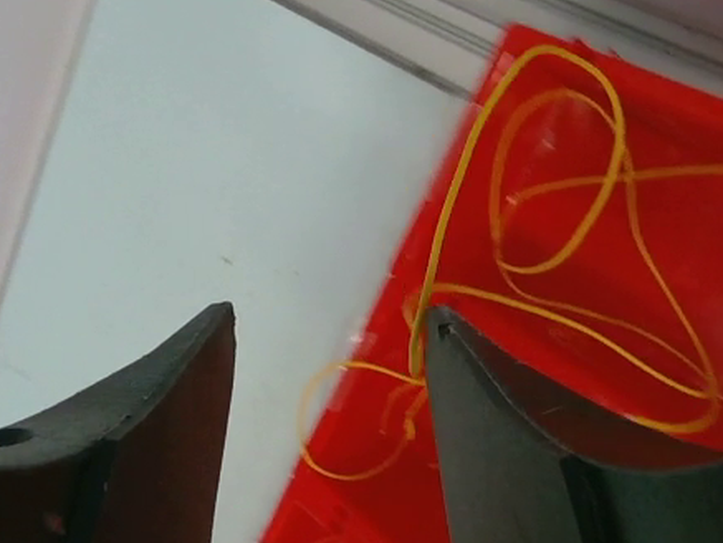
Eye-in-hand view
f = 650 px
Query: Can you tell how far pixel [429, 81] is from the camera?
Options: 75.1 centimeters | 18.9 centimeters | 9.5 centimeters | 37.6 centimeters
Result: 37.6 centimeters
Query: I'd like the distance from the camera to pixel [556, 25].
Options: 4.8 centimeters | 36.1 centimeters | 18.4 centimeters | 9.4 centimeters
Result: 36.1 centimeters
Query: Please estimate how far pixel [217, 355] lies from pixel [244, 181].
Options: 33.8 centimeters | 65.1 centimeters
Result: 33.8 centimeters
